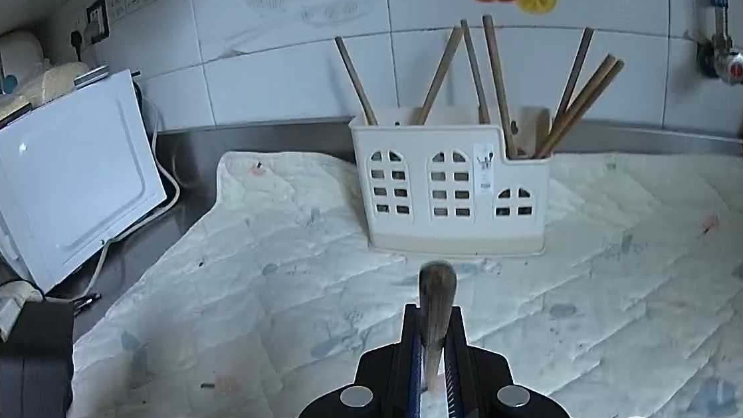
Operator: Give an estimate of the distance between the quilted white cloth at x=658, y=304 and the white perforated plastic utensil caddy at x=440, y=187. I need it in m. Answer in a sentence.
Robot: It comes to 0.236 m.
Operator: For this image, determine the depth of the white perforated plastic utensil caddy at x=440, y=187. I need it in m. Tell me briefly.
Robot: Roughly 0.392 m from the viewpoint.
Operator: Estimate the white perforated plastic utensil caddy at x=440, y=187's real width, not how big it looks in the image. I need it in m. Tell me briefly.
Robot: 0.186 m wide.
